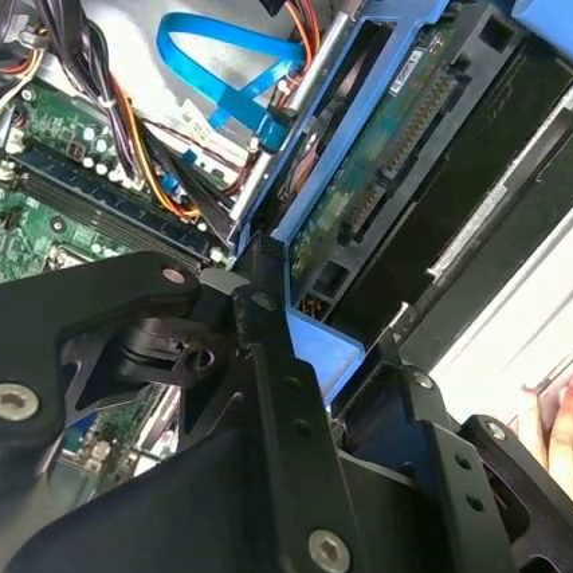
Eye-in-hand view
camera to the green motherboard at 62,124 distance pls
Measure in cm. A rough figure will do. 34 cm
